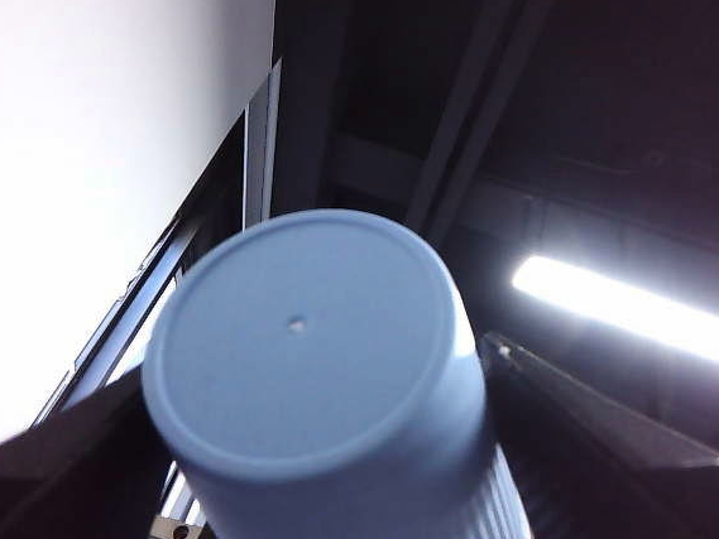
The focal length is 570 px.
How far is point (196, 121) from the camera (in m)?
1.53
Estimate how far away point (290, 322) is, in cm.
10.2
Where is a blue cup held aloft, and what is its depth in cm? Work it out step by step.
Location: (303, 340)
Edges: (169, 447), (478, 357)
Size in the image = √((478 − 169)² + (447 − 357)²) = 322 px
Real size ≈ 5.3 cm
Distance = focal length × real size ÷ size in the image = 570 × 5.3 ÷ 322 = 9.4 cm
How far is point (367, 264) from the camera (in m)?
0.11
